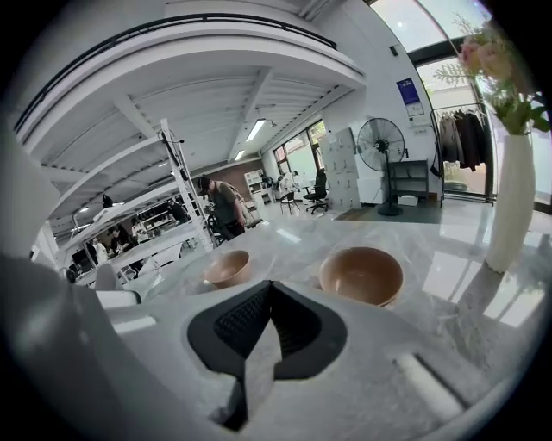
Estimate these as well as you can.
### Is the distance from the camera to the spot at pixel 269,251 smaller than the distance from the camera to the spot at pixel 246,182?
Yes

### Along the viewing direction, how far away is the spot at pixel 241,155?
About 5.01 meters

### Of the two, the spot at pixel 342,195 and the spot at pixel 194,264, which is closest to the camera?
The spot at pixel 194,264

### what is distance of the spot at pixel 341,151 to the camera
About 2.47 meters

